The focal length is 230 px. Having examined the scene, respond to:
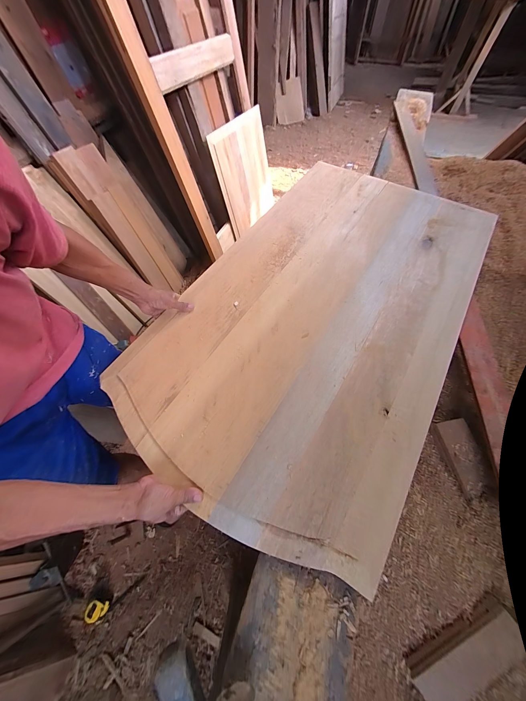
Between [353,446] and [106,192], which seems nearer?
[353,446]

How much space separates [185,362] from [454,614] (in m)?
0.80

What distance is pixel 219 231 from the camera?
5.060 ft

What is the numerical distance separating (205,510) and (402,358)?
1.772 ft

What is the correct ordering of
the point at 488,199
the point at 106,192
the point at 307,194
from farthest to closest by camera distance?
the point at 106,192 → the point at 488,199 → the point at 307,194

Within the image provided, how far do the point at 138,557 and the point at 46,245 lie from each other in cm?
108.1

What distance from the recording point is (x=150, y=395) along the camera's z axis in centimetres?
53.4

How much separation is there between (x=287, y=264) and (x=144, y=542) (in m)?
1.13

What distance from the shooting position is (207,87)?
3.930 ft

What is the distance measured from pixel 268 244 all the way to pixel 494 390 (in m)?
0.74

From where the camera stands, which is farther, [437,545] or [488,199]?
[488,199]

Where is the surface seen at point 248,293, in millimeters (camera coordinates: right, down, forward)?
(-41, -165, 666)

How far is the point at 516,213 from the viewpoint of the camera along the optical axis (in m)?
0.89

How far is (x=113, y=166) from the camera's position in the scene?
46.64 inches

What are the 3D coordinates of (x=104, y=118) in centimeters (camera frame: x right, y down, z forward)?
(-83.3, -122.4, 122.4)

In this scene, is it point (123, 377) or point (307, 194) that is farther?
point (307, 194)

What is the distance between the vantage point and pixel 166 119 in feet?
3.31

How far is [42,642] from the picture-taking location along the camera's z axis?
0.69 m

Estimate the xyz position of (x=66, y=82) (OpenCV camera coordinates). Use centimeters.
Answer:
(-88.7, -120.9, 104.8)

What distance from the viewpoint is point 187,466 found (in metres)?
0.47

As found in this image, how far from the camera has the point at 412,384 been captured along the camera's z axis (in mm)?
528

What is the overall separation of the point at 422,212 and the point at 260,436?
0.92 metres

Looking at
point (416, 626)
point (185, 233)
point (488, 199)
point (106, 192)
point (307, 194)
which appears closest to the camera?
point (416, 626)
